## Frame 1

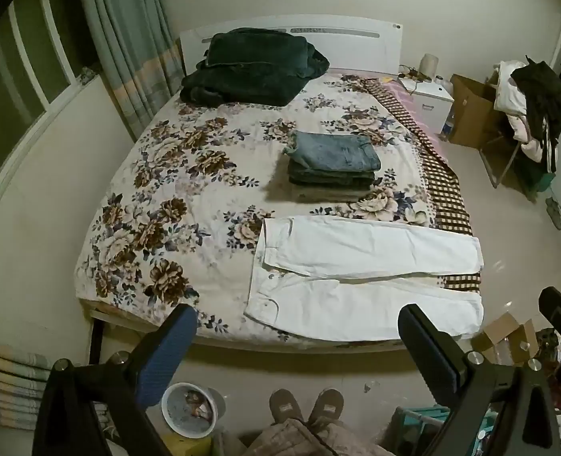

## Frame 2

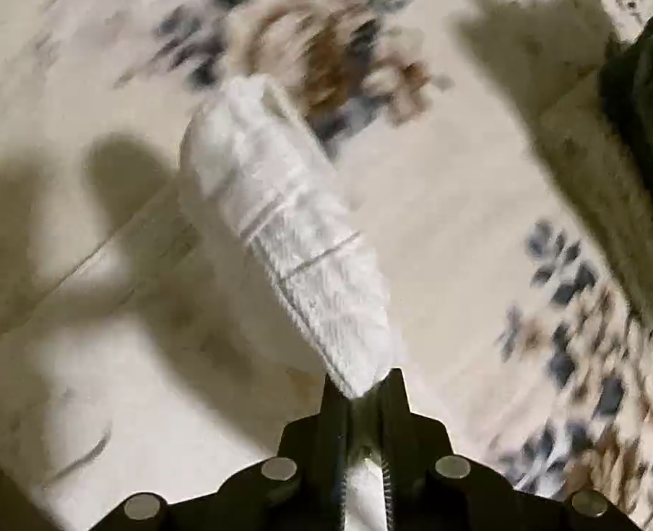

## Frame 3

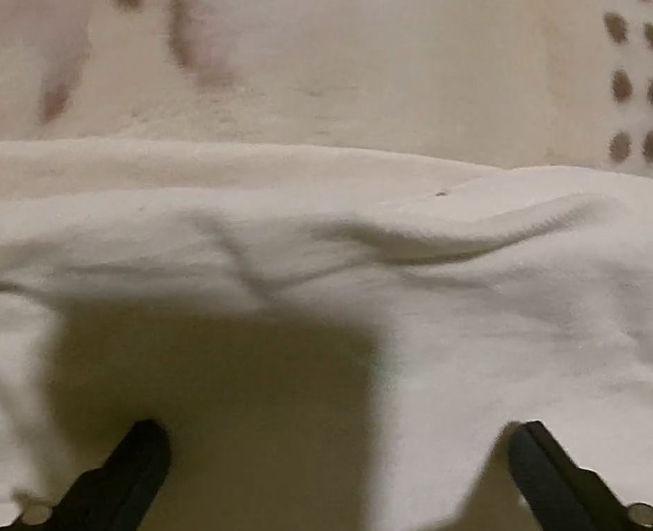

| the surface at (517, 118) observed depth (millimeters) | 109 |
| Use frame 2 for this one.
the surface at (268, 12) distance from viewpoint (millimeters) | 286 |
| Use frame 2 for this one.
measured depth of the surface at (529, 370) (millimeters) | 320 |
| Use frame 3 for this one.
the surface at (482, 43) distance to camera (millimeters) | 103 |
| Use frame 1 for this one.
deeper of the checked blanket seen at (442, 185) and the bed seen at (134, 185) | bed |
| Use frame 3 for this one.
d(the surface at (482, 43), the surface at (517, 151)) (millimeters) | 33 |
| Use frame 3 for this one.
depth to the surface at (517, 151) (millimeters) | 112 |
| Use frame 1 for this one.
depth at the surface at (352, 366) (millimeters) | 1021 |
